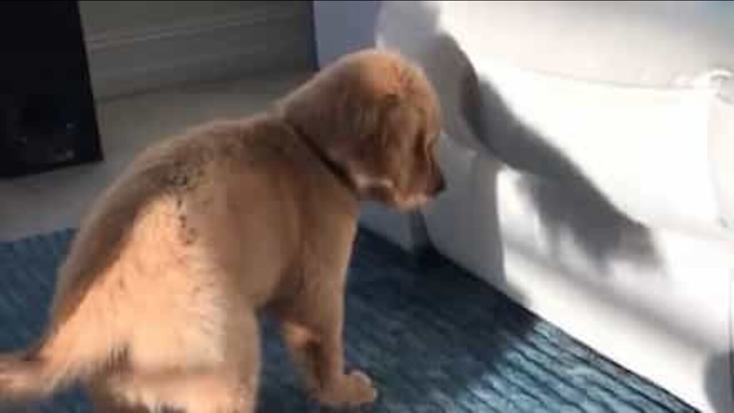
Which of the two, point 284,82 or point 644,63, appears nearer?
point 644,63

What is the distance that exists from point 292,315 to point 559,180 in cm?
40

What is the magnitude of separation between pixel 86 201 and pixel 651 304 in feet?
4.36

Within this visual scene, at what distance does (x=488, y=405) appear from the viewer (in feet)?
5.66

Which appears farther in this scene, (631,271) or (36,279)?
(36,279)

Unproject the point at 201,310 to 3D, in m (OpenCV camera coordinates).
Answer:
(-0.18, 0.11, 1.37)

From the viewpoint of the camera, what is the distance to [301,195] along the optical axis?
157cm

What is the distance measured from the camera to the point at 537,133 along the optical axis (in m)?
1.73

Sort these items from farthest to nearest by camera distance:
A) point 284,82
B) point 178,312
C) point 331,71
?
1. point 284,82
2. point 331,71
3. point 178,312

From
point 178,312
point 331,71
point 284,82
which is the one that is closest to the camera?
point 178,312

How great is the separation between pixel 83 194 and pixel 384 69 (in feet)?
4.00

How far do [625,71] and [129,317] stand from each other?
743 millimetres

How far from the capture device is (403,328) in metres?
1.95

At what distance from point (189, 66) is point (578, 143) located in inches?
72.0

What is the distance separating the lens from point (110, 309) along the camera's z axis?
52.8 inches

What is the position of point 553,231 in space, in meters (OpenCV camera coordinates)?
(0.25, 0.03, 1.76)

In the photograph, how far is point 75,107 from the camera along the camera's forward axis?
108 inches

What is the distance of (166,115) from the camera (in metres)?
3.04

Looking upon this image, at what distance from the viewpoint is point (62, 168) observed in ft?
9.09

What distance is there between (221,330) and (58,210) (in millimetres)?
1225

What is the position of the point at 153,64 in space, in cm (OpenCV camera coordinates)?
(-54, -36, 327)

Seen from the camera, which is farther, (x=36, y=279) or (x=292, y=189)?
(x=36, y=279)

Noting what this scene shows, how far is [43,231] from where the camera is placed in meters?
2.42
